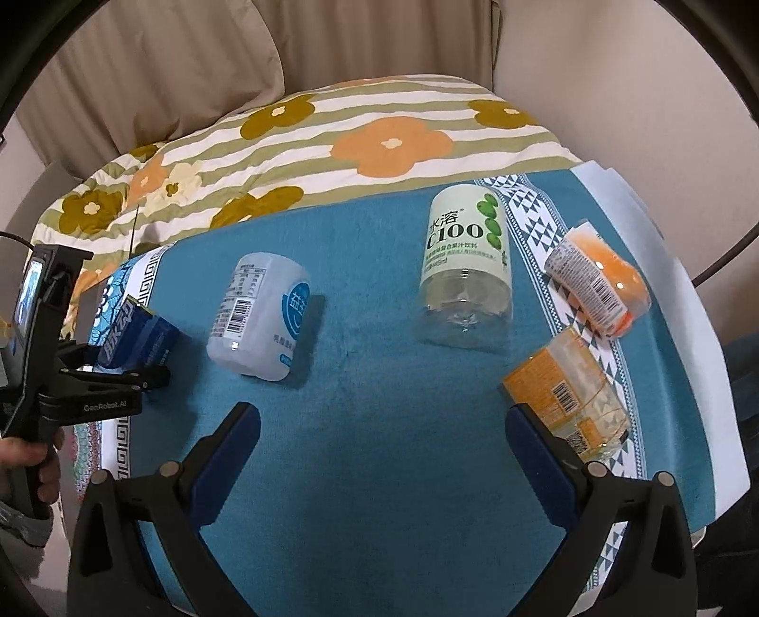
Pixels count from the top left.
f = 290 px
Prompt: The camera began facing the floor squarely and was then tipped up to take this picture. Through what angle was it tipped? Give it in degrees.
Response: ~28°

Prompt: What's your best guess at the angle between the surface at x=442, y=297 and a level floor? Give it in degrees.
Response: ~72°

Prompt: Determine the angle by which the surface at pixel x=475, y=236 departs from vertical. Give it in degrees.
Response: ~89°

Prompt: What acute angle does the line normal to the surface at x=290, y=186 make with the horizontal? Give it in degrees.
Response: ~87°

